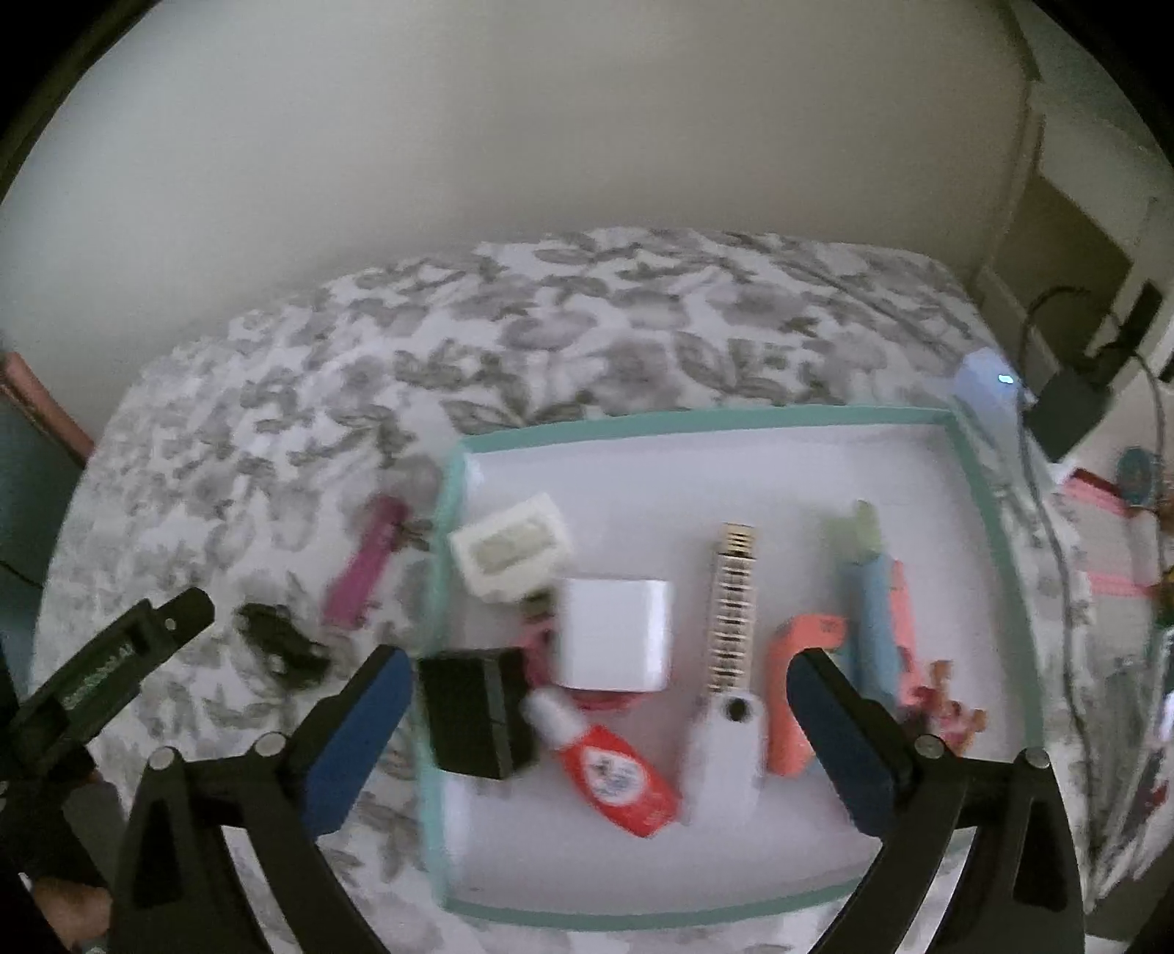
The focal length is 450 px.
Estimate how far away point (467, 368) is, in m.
0.30
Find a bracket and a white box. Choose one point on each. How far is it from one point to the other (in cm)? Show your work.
Bracket: pixel (283, 646), depth: about 19.5 cm
White box: pixel (617, 635), depth: about 16.0 cm
Offset across the image: about 17.8 cm
Depth offset = 19.5 - 16.0 = 3.5 cm
Straight-line distance = sqrt(offset across the image^2 + depth offset^2) = sqrt(17.8^2 + 3.5^2) = 18.1 cm
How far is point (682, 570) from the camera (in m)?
0.21
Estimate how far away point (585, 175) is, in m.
0.35
